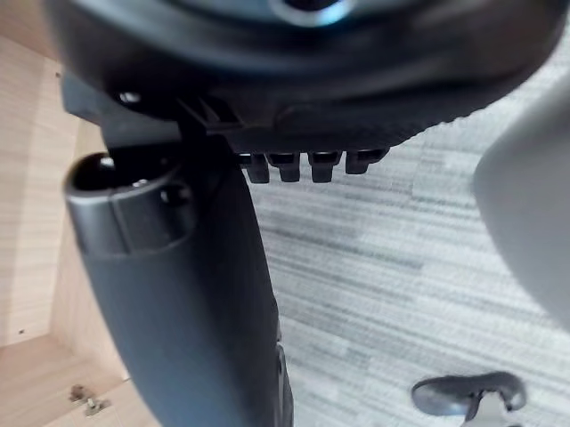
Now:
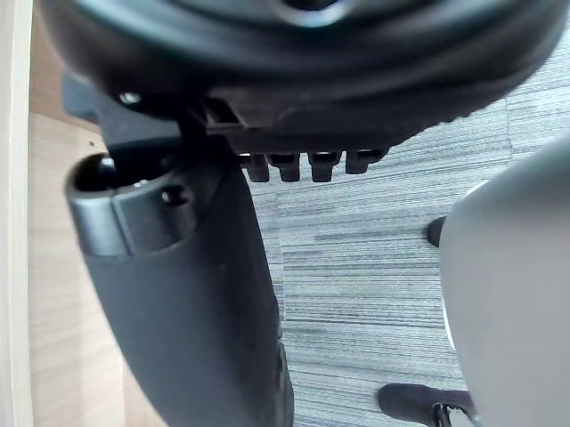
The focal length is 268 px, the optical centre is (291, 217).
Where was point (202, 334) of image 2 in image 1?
on the gripper
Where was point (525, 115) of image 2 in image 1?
[432, 164]
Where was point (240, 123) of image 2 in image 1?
on the gripper
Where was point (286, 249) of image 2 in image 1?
hidden
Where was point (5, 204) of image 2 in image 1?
out of view
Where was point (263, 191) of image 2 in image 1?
hidden
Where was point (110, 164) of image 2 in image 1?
on the gripper
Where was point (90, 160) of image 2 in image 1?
on the gripper
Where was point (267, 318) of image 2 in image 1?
on the gripper
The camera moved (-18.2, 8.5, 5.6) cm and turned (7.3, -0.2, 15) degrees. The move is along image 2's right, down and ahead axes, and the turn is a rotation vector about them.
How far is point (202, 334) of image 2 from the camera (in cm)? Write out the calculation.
Match in image 1: it moves with the camera, so can't triangulate
Estimated depth ≈ 5.6 cm
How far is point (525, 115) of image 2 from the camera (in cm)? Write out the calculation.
Match in image 1: (432, 164)
Lens distortion: small
With the camera's turn undone = (432, 164) rotated by (-7.3, 0.2, -15) degrees = (416, 165)
Shift in x = 416 - 525 = -109 px
Pixels from centre = 416 - 291 = 125 px
Depth = (focal length * move right - pixels from centre * move ahead) / shift = (268 * (-18.2) - 125 * 5.6) / (-109) = (-4877.6 - 700) / (-109) = -5577.6 / (-109) = 51.2 cm
